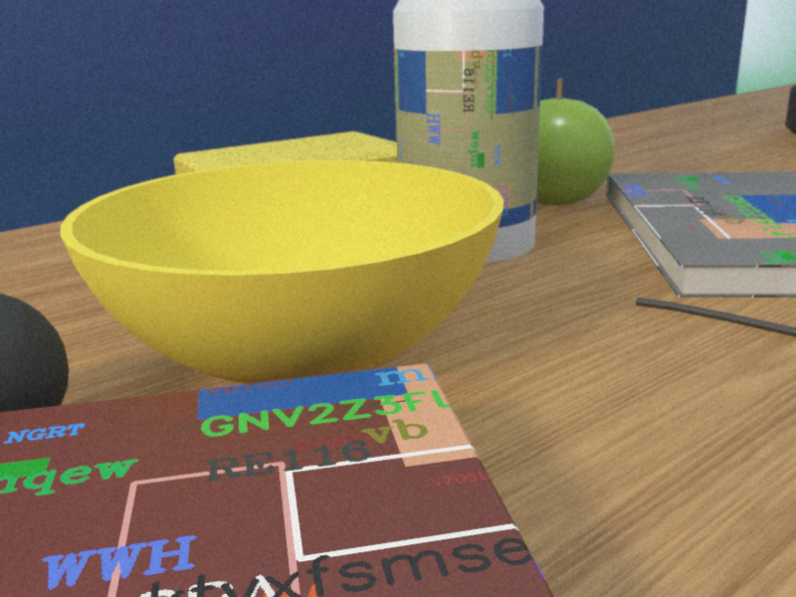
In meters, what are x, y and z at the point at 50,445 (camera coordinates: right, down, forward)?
(-0.071, 0.030, 0.160)

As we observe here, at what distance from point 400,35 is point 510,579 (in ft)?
0.82

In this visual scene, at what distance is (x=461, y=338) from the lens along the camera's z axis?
264 millimetres

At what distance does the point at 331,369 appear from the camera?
21.4 cm

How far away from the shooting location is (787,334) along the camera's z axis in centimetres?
25.8

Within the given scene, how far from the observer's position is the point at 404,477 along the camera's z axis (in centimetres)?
14.6

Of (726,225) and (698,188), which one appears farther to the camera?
(698,188)

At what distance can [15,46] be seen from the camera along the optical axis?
1.884ft

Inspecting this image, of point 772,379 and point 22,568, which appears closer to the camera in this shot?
point 22,568

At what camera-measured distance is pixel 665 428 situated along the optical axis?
8.14 inches

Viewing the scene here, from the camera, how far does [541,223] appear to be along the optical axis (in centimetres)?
39.0

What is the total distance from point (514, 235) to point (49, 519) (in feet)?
0.78

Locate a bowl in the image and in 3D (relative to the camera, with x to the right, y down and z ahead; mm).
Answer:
(283,235), at (-44, -24, 303)

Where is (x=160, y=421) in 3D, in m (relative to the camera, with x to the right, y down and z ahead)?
(-0.051, 0.026, 0.168)

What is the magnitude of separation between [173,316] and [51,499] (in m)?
0.06

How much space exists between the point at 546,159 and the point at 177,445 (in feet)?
0.91

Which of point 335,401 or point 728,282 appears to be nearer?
point 335,401

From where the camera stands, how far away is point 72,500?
142 mm
